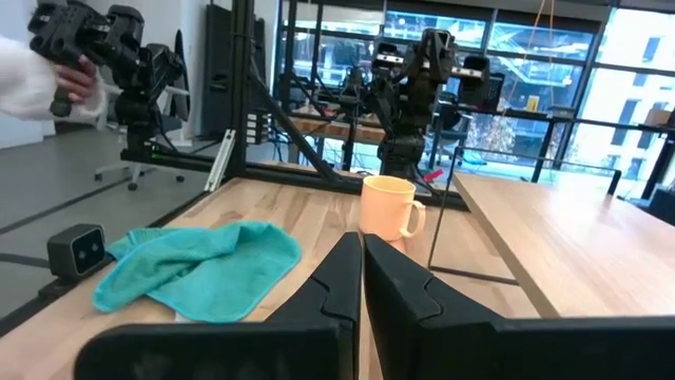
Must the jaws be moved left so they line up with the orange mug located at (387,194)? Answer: no
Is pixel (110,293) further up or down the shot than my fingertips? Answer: down
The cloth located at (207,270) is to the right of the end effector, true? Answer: no
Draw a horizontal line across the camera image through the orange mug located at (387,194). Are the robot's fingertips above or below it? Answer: below
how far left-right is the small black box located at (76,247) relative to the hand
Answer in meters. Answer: left 0.286 meters
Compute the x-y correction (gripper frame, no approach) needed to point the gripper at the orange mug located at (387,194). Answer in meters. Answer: right 0.068 meters and down 0.142 meters
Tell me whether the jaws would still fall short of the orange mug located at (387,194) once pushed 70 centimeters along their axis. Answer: no
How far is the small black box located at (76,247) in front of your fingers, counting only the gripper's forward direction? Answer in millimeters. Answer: approximately 218 millimeters
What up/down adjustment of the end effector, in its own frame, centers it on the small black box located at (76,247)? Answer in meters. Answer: down 0.130 meters
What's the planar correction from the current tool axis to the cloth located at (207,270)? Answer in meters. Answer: left 0.163 meters and down 0.177 meters
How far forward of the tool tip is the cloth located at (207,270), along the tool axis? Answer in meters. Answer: approximately 0.247 meters
